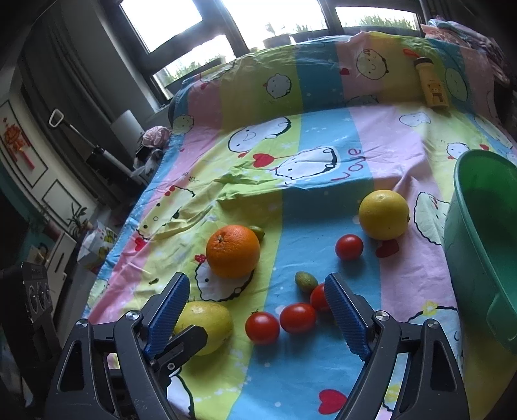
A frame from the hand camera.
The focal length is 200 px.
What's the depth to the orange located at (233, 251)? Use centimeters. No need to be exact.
20 cm from the camera.

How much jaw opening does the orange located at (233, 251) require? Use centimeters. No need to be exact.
Probably around 6 cm.

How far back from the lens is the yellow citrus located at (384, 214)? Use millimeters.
Somewhere near 163 mm.

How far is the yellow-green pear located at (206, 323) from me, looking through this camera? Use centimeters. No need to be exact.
Looks like 16 cm.

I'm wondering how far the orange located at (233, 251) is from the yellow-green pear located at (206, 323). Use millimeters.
Just about 78 mm.

